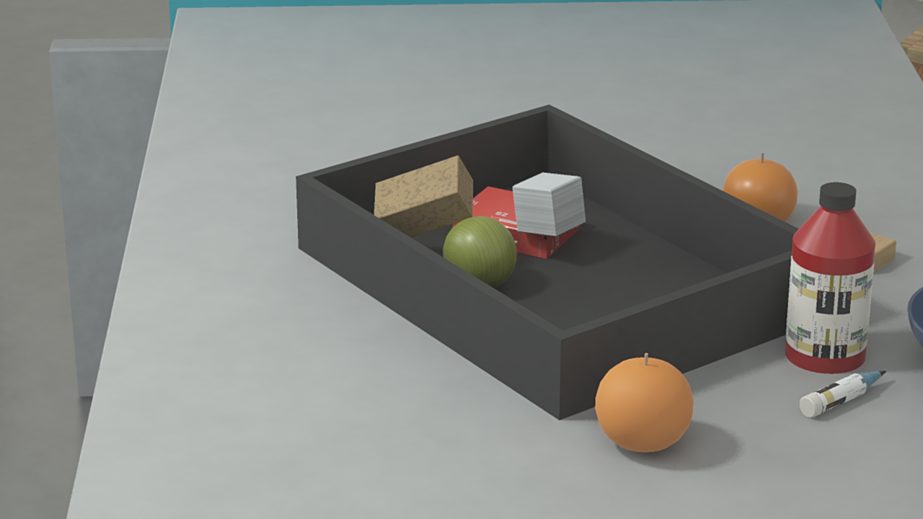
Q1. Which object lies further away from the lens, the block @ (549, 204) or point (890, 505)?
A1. The block @ (549, 204)

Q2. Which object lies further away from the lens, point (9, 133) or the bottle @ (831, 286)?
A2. Point (9, 133)

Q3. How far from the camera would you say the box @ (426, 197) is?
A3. 205 centimetres

